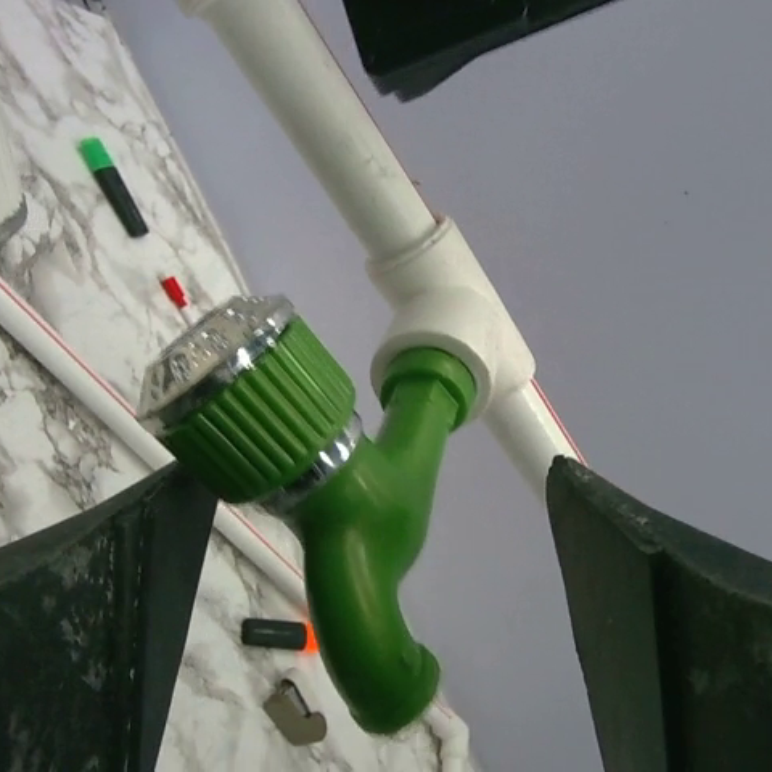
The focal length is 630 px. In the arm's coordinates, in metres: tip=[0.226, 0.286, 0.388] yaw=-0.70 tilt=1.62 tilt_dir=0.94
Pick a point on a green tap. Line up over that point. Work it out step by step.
Green tap: pixel (367, 531)
Spot straight below the gripper: (377, 473)
Error right in the image ≈ -0.005 m
Error up in the image ≈ -0.020 m
Image right, in the arm's axes = (cos(yaw), sin(yaw)) = (cos(-0.70), sin(-0.70)) = (0.765, -0.644)
Image up, in the arm's axes = (-sin(yaw), cos(yaw)) = (0.644, 0.765)
Move = error right * image right + error up * image up = -0.005 * (0.765, -0.644) + (-0.020) * (0.644, 0.765) = (-0.017, -0.012) m
Target = tip + move = (0.226, 0.286) + (-0.017, -0.012) = (0.209, 0.274) m
Distance to move = sqrt((-0.017)^2 + (-0.012)^2) = 0.021 m
Lined up already (within 0.02 m)? 0.021 >= 0.02, so no
